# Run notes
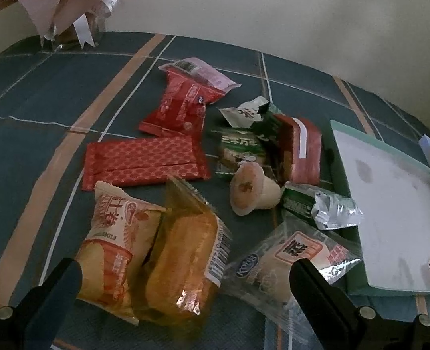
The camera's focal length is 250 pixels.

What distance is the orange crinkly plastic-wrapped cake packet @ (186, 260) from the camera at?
Roughly 5 inches
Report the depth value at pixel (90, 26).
Roughly 14 inches
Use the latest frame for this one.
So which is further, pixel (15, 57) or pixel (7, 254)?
Pixel (15, 57)
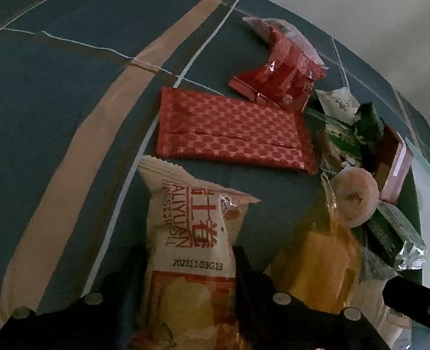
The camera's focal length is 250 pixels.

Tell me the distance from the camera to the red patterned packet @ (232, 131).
Roughly 7 inches
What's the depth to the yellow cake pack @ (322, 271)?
Roughly 4 inches
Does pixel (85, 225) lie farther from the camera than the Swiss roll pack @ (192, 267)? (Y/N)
Y
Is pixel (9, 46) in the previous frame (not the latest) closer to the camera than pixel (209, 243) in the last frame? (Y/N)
N
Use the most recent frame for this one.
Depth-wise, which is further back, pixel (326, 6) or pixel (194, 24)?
Pixel (326, 6)
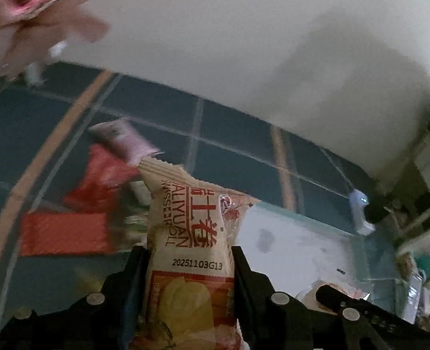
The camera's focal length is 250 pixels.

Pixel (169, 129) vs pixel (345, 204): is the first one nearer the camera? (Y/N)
Y
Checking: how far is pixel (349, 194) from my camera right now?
Roughly 23 inches
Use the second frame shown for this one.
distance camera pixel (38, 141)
Roughly 5 inches
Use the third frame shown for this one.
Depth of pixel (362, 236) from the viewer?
Roughly 20 inches
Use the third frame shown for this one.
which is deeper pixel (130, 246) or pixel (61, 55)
Pixel (61, 55)
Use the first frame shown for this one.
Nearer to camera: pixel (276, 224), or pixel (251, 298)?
Pixel (251, 298)
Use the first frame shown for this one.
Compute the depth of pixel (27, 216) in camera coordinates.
Roughly 7 inches
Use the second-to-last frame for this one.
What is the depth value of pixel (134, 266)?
Roughly 4 inches
